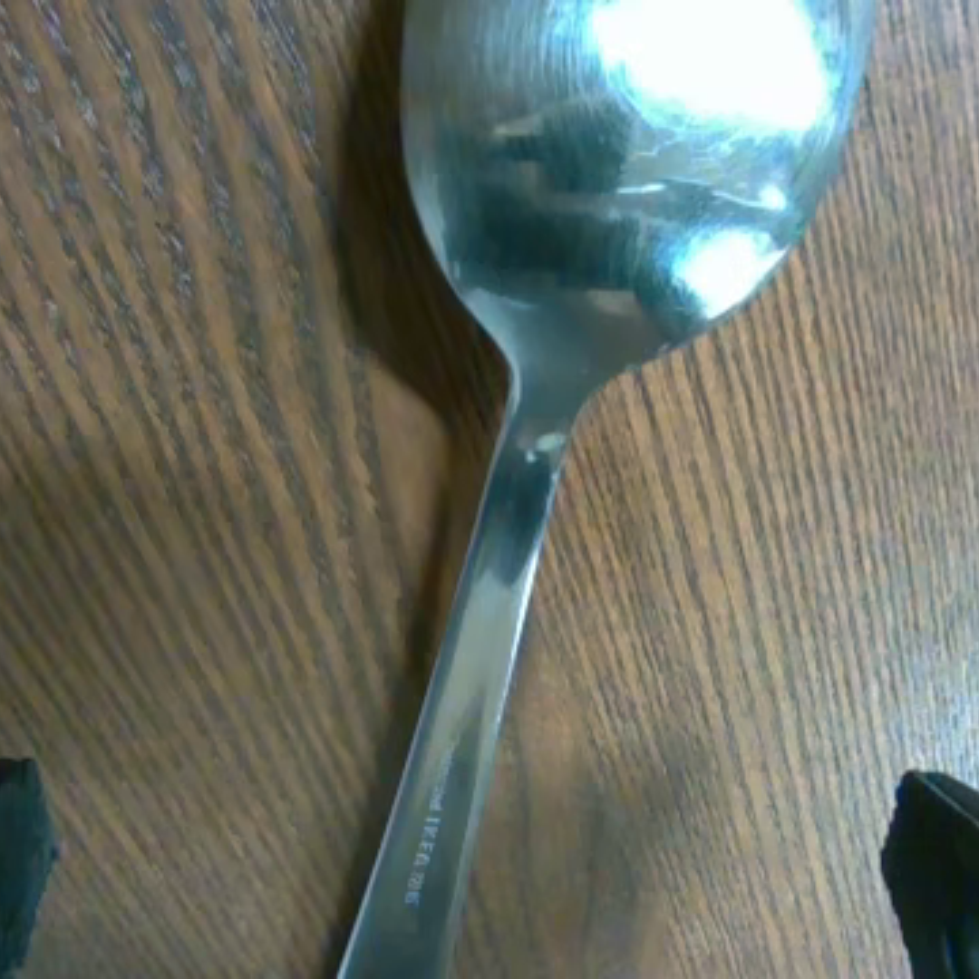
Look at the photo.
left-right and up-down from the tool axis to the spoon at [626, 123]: right: 0.014 m / up: 0.068 m
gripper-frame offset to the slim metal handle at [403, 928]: left: 0.008 m / down: 0.044 m / forward: 0.020 m
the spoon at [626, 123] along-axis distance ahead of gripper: 0.010 m
